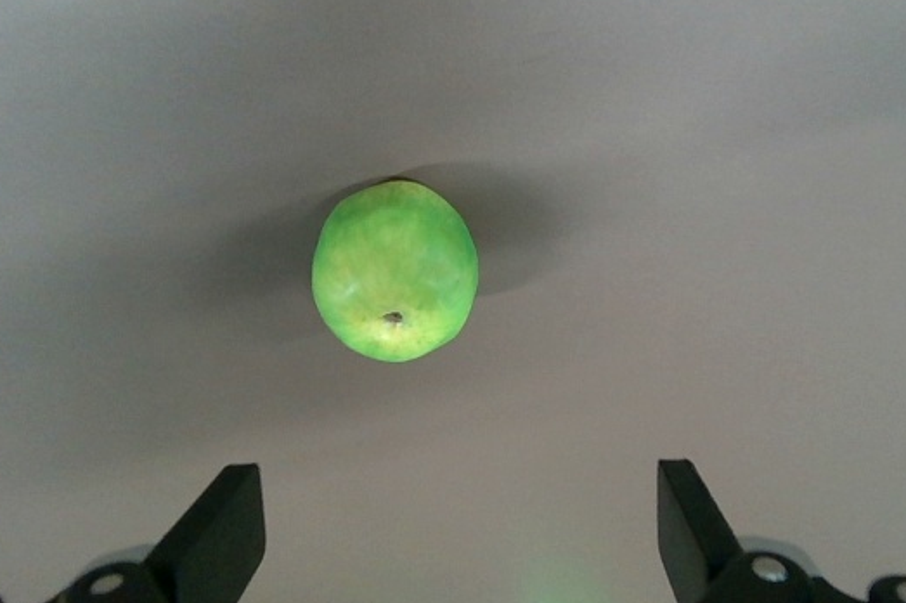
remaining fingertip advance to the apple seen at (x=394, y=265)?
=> ~131 mm
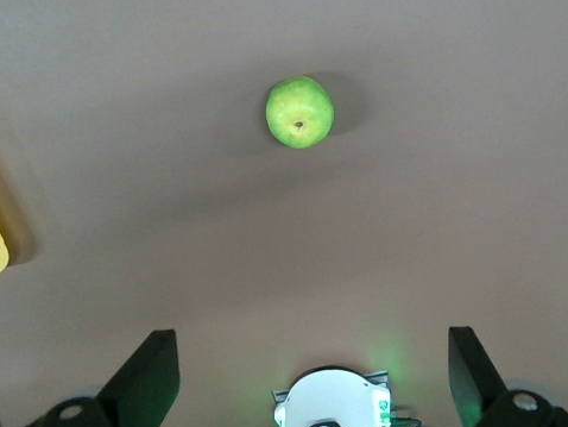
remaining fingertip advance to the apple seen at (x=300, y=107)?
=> ~345 mm
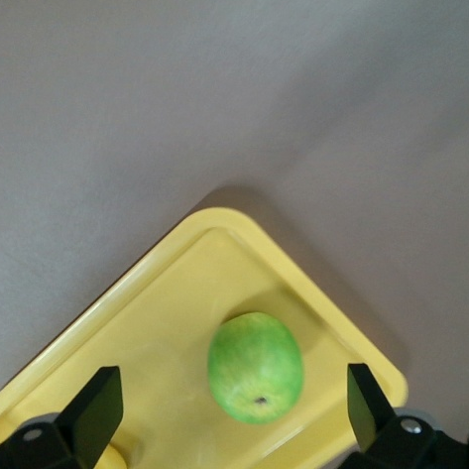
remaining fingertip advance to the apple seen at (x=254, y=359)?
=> ~115 mm
